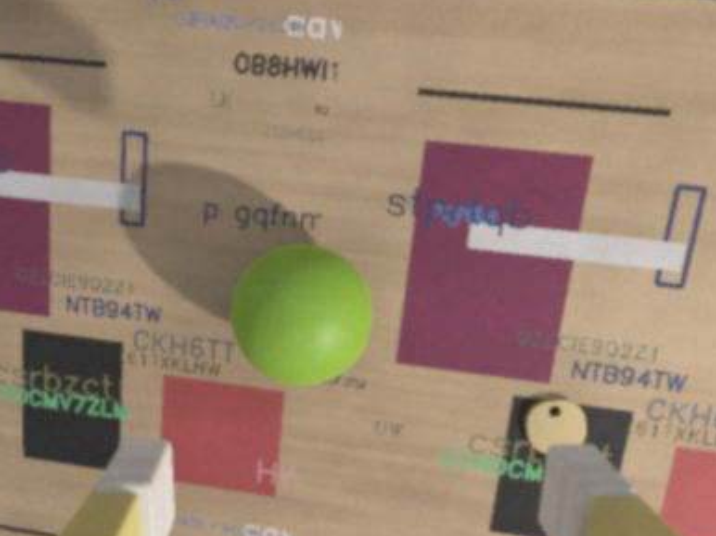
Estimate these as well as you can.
Which way must you shift to be aligned with the ball seen at 301,314: left or right? Reply in plain English. Left.
Pixel 698,112 — how much sideways and how much up or down to line up? Reply in plain English. Move 105mm right and 68mm up to align with pixel 698,112.
Straight-line distance, gripper fingertips to the key seen at 555,425? Reply in plain English. Around 118mm to the key seen at 555,425.
How far forward, along the gripper's axis, is the ball seen at 301,314 from the tips of the jaws? Reply in plain English. 63mm more.
Forward gap along the approach axis between gripper tips and pixel 698,112? Reply in plain English. Estimated 93mm.
Up or down, and how much, to bring the fingers in line with the ball seen at 301,314 in the wrist camera picture? Reply in plain English. Approximately 15mm up.
